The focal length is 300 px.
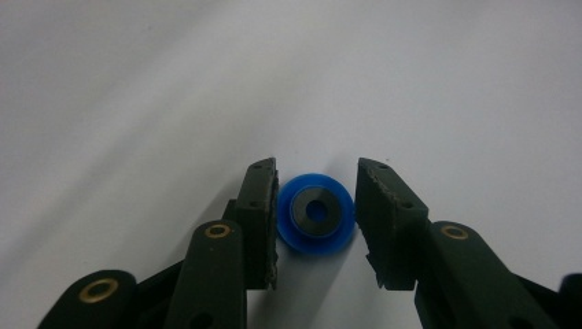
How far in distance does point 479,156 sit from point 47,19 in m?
0.21

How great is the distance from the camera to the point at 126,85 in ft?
0.43

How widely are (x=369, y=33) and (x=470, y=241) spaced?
0.13 meters

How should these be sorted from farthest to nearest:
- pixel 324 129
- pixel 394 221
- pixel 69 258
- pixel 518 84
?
pixel 518 84 > pixel 324 129 > pixel 69 258 > pixel 394 221

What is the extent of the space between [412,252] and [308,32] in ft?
0.41

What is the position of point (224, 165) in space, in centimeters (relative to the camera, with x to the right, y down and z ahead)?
(-2.7, 0.0, 12.0)

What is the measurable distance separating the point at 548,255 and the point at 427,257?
0.10 metres

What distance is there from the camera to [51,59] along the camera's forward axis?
0.13m

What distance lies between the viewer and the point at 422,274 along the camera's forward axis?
7.0cm

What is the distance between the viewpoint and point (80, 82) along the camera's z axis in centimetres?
12.8

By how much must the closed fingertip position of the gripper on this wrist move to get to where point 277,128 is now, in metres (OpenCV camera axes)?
(-0.015, -0.023, 0.016)

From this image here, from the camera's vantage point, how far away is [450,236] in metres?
0.07

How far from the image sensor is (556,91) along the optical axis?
0.16 meters

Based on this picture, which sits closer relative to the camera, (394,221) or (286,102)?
(394,221)

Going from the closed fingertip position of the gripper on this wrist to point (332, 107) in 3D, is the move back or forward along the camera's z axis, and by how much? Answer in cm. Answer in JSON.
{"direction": "forward", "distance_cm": 2.4}

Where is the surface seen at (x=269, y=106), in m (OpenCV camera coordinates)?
(-0.010, -0.026, 0.134)

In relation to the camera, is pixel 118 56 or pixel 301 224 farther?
pixel 118 56

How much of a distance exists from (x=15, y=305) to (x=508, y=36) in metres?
0.26

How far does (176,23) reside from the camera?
14.8 cm

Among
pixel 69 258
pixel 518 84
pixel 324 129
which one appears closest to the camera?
pixel 69 258

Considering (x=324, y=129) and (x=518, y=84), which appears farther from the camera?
(x=518, y=84)

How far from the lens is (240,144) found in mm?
125

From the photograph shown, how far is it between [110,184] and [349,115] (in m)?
0.10

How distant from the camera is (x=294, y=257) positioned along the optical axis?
0.11 metres

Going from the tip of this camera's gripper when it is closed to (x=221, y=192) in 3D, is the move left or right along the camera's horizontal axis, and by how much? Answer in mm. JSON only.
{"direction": "left", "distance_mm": 36}

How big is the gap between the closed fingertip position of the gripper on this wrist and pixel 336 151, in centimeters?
2.2

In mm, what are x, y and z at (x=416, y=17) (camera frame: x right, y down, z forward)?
(72, -85, 171)
